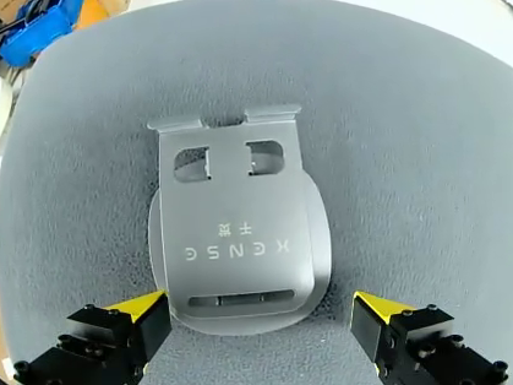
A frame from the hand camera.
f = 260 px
Query: Could you tell me whether the phone stand seen at (238, 234) would fit into a gap 4cm wide?
Result: No
